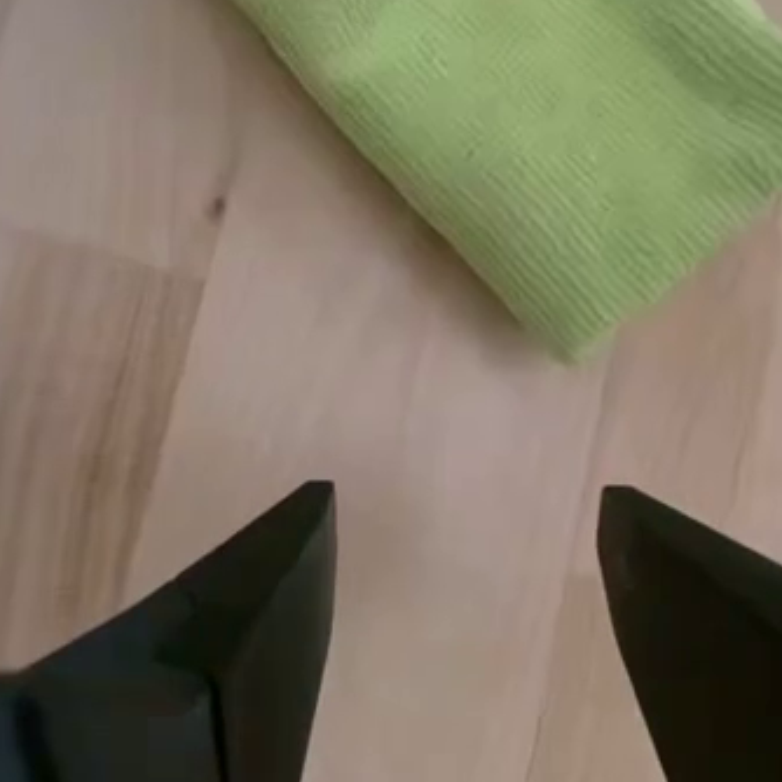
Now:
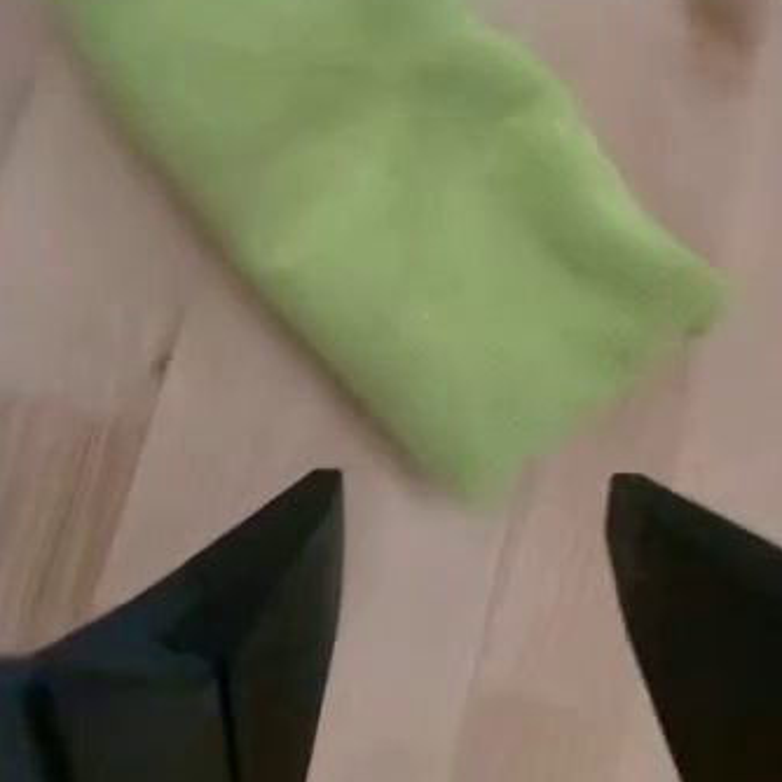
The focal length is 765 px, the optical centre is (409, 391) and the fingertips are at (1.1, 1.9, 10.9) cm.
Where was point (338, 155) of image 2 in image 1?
out of view
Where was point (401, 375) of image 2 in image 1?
[491, 213]
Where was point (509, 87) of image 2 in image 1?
out of view
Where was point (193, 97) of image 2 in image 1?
out of view
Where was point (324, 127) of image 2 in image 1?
out of view
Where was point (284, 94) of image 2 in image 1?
out of view
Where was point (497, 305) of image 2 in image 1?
[598, 127]
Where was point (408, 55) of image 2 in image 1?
out of view
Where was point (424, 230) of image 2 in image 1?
[513, 37]
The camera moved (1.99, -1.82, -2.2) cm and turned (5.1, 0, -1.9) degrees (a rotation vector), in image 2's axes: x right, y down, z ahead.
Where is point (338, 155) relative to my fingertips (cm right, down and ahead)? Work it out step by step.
In image 1: out of view, so can't triangulate
Depth by eye ~ 18.0 cm
Right of the camera = (x - centre x) * depth / focal length = (338 - 409) * 18.0 / 765 = -1.7 cm
Down from the camera = (y - centre y) * depth / focal length = (155 - 391) * 18.0 / 765 = -5.6 cm
From the fingertips = (right, down, depth) - fingertips = (-1.7, -5.6, 18.0) - (1.1, 1.9, 10.9) = (-2.8, -7.5, 7.1) cm
Between the fingers? no
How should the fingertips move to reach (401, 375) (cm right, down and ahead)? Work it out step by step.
In image 1: (491, 213)
Lens distortion: small
Without the rotation = (491, 213) rotated by (-5.1, 0, 1.9) degrees = (494, 286)
Parallax in x = 494 - 401 = 93 px
Pixels from centre = 494 - 409 = 85 px
Depth = (focal length * move right - pixels from centre * move ahead) / parallax = (765 * 1.99 - 85 * (-2.2)) / 93 = (1522.35 - (-187)) / 93 = 1709.35 / 93 = 18.4 cm
Right of the camera = (x - centre x) * depth / focal length = (401 - 409) * 18.4 / 765 = -0.2 cm
Down from the camera = (y - centre y) * depth / focal length = (375 - 391) * 18.4 / 765 = -0.4 cm
From the fingertips = (right, down, depth) - fingertips = (-0.2, -0.4, 18.4) - (1.1, 1.9, 10.9) = (-1.3, -2.3, 7.5) cm
Between the fingers? no
